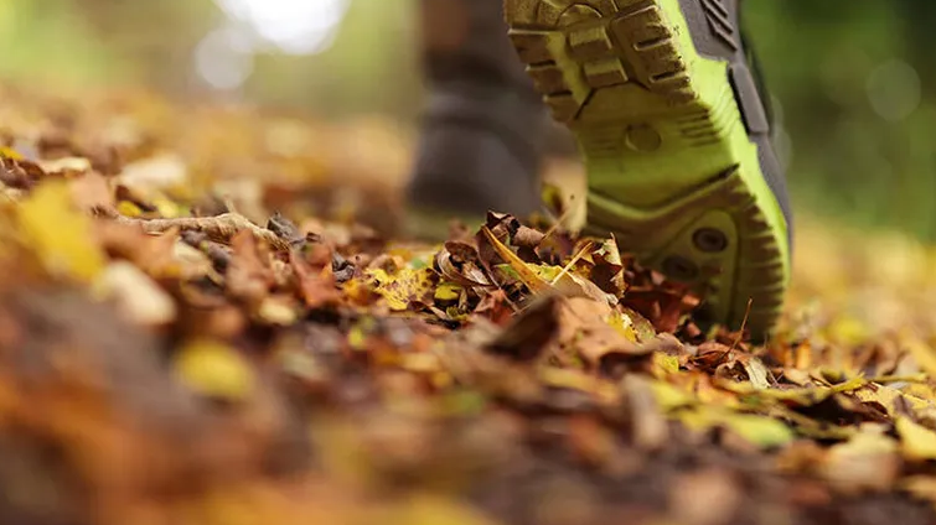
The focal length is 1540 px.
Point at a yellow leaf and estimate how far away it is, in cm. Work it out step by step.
Position in the image: (60, 234)
Edges: (32, 192), (92, 279)
Apparent span = √((92 − 32)² + (279 − 192)²) = 106 px
True span ≈ 3.4 cm
Depth = focal length × true span / apparent span = 1540 × 3.4 / 106 = 49.4 cm
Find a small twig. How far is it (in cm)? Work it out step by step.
Position in the image: (208, 227)
Edges: (102, 213), (290, 243)
Apparent span = √((290 − 102)² + (243 − 213)²) = 190 px
True span ≈ 7.7 cm
Depth = focal length × true span / apparent span = 1540 × 7.7 / 190 = 62.4 cm
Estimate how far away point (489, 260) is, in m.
0.636
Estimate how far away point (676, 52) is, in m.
0.632
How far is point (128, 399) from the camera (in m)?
0.425
